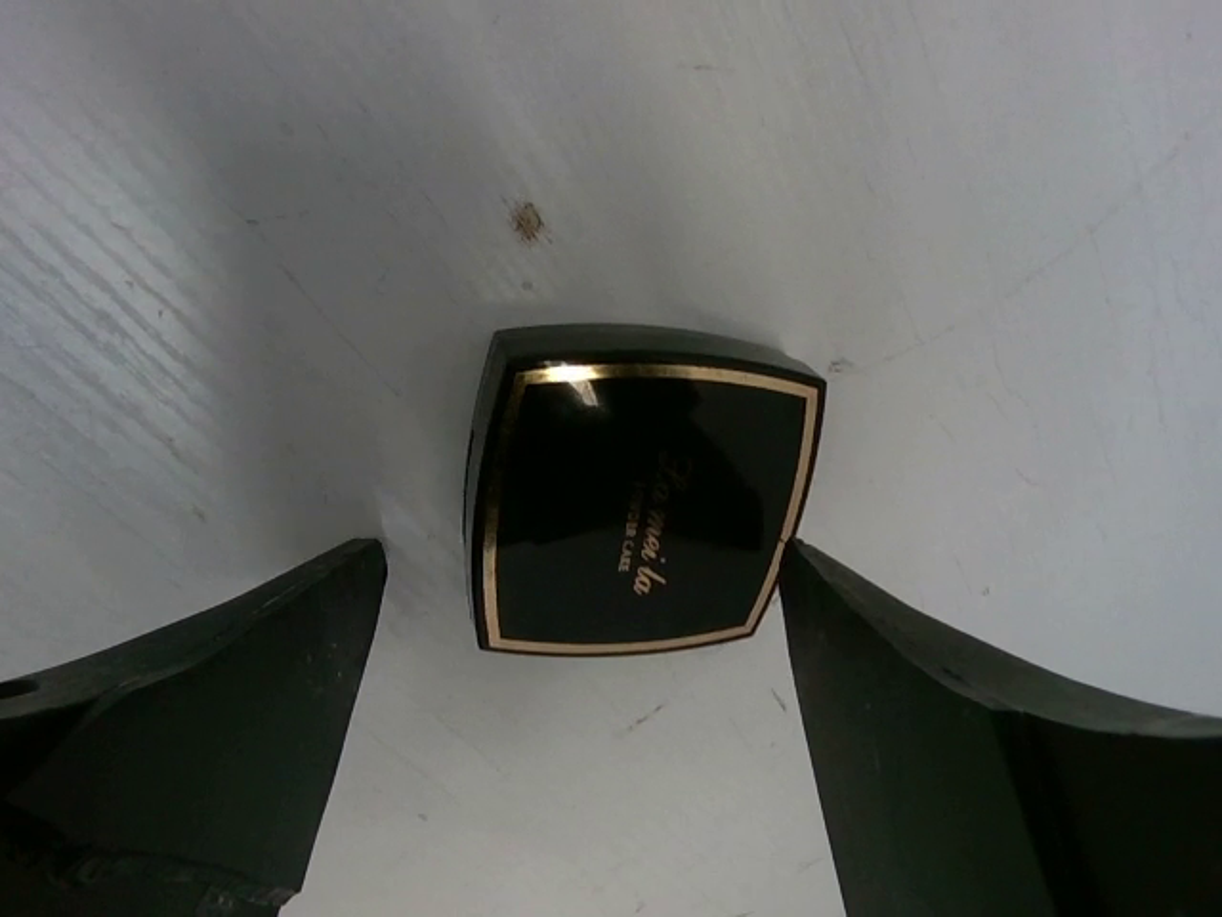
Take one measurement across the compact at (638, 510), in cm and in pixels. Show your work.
Physical size ≈ 6.7 cm
Edge pixels: (628, 653), (653, 329)
Size in the image = √((653 - 628)² + (653 - 329)²) = 325 px
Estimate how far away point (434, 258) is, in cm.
12.8
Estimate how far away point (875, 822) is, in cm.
9.6
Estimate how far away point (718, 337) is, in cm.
14.6
